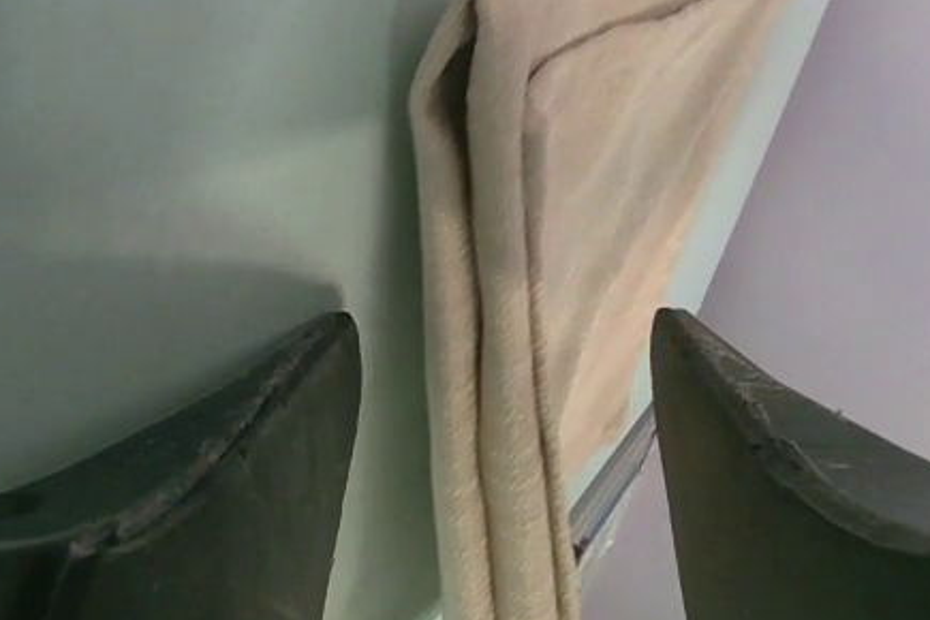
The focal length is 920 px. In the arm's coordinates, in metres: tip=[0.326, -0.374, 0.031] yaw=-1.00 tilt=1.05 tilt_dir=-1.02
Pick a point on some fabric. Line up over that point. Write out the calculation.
Fabric: pixel (593, 50)
Going straight down, the gripper lands at: (435, 302)
Offset right in the image ≈ 0.054 m
Offset up in the image ≈ 0.015 m
Image right, in the arm's axes = (cos(yaw), sin(yaw)) = (cos(-1.00), sin(-1.00)) = (0.540, -0.841)
Image up, in the arm's axes = (-sin(yaw), cos(yaw)) = (0.841, 0.540)
Move = offset right × image right + offset up × image up = 0.054 × (0.540, -0.841) + 0.015 × (0.841, 0.540) = (0.042, -0.037) m
Goal = tip + move = (0.326, -0.374) + (0.042, -0.037) = (0.368, -0.411) m
Length of the move = √(0.042² + (-0.037)²) = 0.056 m
Lined up before moving (within 0.02 m)? 0.056 ≥ 0.02, so no
